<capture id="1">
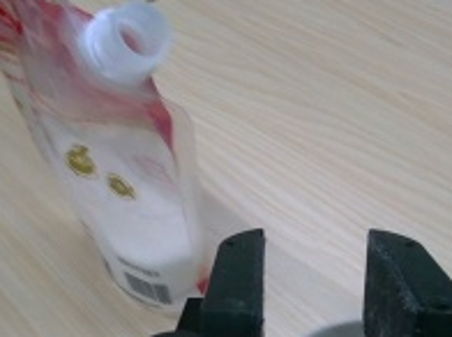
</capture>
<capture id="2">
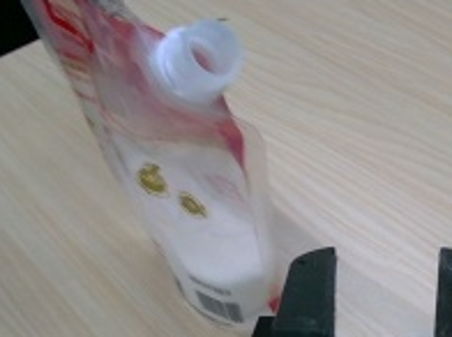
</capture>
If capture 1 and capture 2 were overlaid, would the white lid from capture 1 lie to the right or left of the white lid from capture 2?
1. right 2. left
2
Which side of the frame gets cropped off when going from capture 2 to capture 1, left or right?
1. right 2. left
2
